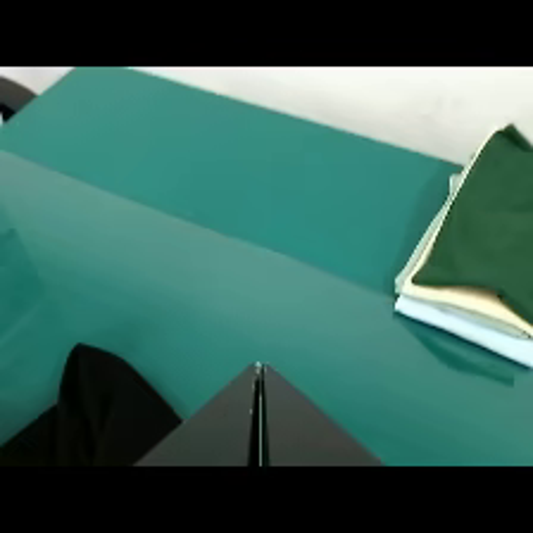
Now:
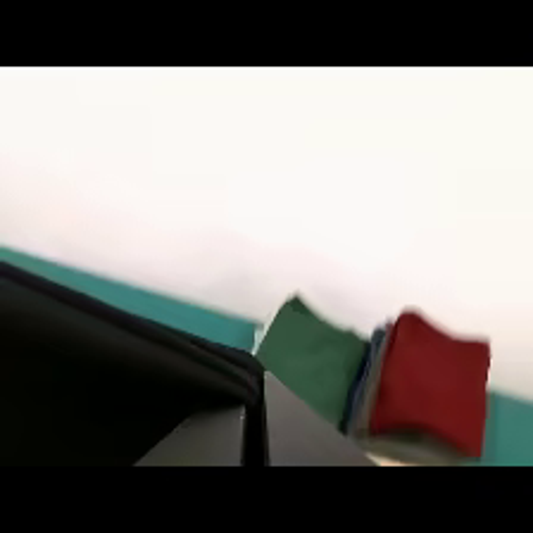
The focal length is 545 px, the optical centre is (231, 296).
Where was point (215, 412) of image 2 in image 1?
on the gripper
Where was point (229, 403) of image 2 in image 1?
on the gripper
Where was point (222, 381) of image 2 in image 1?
moved
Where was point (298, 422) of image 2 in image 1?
on the gripper
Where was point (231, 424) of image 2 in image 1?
on the gripper
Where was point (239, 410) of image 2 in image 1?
on the gripper
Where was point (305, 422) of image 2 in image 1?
on the gripper
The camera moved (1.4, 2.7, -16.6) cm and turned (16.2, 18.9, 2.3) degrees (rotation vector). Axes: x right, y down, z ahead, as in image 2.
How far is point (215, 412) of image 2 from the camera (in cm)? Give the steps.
Same point in image 1: it moves with the camera, so can't triangulate
Depth by eye: about 12.8 cm
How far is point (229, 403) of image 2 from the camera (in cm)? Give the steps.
Same point in image 1: it moves with the camera, so can't triangulate
Depth by eye: about 13.3 cm
